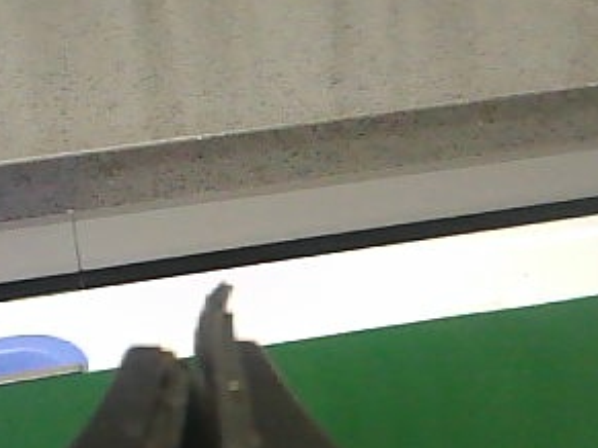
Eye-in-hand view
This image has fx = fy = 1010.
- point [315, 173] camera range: 61cm
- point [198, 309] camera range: 59cm
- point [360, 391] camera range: 42cm
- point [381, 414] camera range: 41cm
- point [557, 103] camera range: 63cm
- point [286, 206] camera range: 62cm
